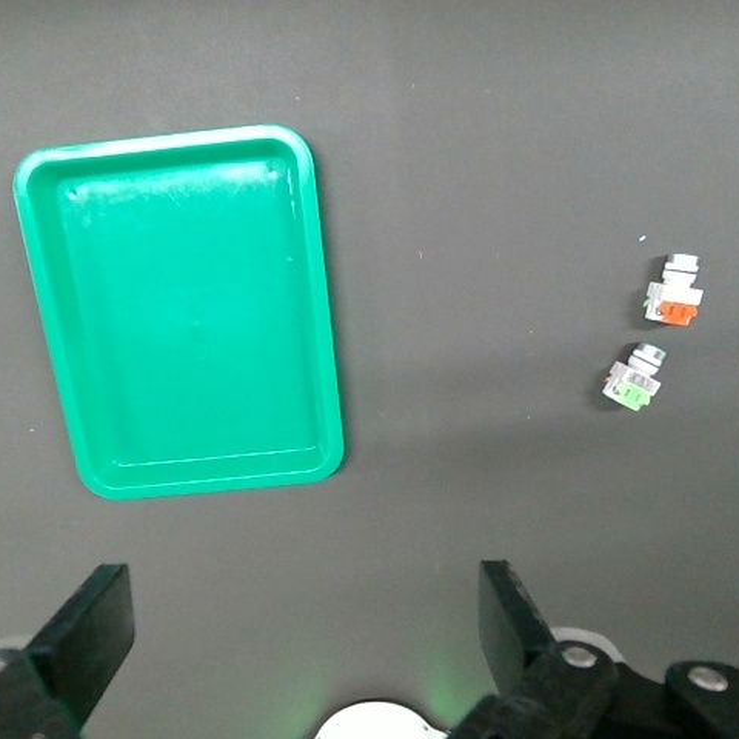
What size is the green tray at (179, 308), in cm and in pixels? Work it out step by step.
Real size ≈ 33.3 cm
Opposite edges: (160, 135), (198, 492)
Size in pixels = √((198 − 160)² + (492 − 135)²) = 359 px
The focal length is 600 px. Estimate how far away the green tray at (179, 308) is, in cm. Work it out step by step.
Distance = focal length × real size / size in pixels = 600 × 33.3 / 359 = 55.7 cm
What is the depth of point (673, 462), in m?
0.614
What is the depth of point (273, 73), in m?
0.519
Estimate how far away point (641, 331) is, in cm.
57.9
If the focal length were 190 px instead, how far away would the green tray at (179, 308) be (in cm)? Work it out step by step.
Distance = focal length × real size / size in pixels = 190 × 33.3 / 359 = 17.6 cm
